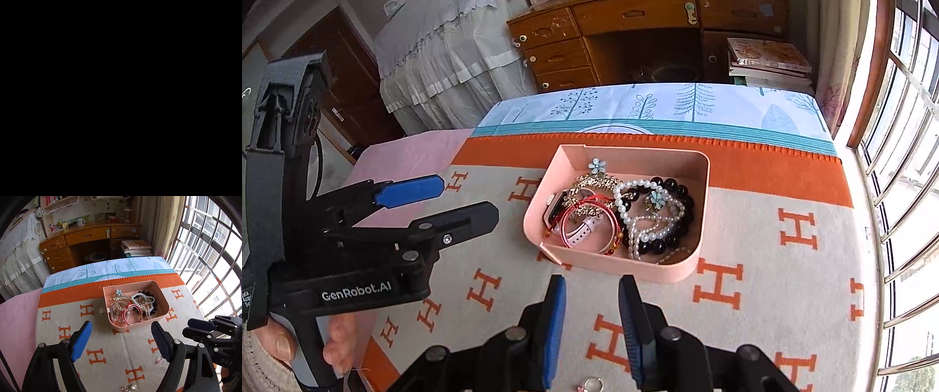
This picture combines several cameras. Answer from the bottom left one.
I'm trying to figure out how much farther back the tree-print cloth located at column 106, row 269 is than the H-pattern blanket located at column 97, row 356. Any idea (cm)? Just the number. 18.2
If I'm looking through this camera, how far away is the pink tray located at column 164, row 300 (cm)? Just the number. 26.0
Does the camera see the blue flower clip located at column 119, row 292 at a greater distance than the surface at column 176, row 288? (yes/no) No.
